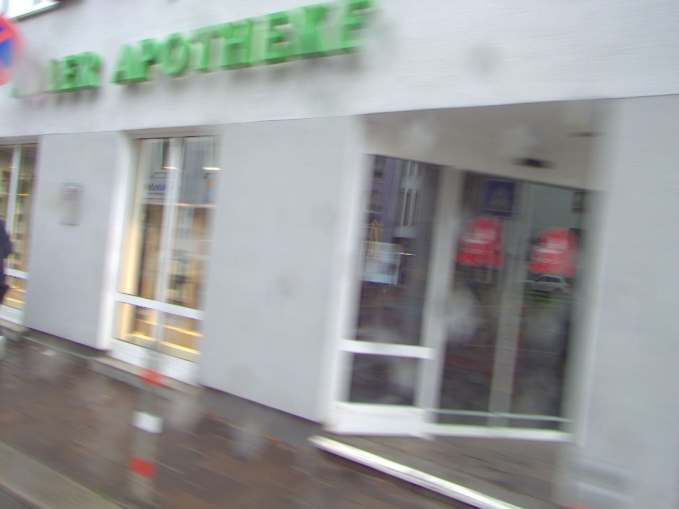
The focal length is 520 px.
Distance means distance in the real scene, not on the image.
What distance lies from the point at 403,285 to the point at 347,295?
13.0 ft

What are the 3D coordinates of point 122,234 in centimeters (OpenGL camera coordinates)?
(-228, 19, -536)

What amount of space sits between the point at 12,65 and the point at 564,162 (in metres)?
4.42

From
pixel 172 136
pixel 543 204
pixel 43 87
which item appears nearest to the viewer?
pixel 172 136

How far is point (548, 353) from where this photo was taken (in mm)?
8385

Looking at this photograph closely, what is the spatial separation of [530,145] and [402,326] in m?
3.78

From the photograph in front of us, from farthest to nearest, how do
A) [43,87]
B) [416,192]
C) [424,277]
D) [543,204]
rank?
1. [416,192]
2. [543,204]
3. [424,277]
4. [43,87]

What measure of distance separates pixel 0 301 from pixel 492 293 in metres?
5.81

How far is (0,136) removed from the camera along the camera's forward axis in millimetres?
6490

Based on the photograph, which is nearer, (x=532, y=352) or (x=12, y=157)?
(x=12, y=157)

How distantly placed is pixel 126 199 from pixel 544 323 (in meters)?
6.29

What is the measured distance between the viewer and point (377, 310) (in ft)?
26.0

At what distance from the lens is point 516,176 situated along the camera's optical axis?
4.34 meters

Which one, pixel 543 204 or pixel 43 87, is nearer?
pixel 43 87

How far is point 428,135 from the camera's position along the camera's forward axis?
413 centimetres

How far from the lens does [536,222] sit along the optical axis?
814 cm

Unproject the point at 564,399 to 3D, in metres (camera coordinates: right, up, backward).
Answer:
(2.67, -1.66, -6.34)

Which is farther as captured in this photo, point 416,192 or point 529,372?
point 416,192

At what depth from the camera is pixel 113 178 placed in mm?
5259

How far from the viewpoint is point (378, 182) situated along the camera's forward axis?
9009mm

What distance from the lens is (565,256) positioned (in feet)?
14.9

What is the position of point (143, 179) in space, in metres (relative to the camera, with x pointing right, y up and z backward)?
(-2.09, 0.77, -5.49)

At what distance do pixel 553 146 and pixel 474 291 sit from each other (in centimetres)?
295
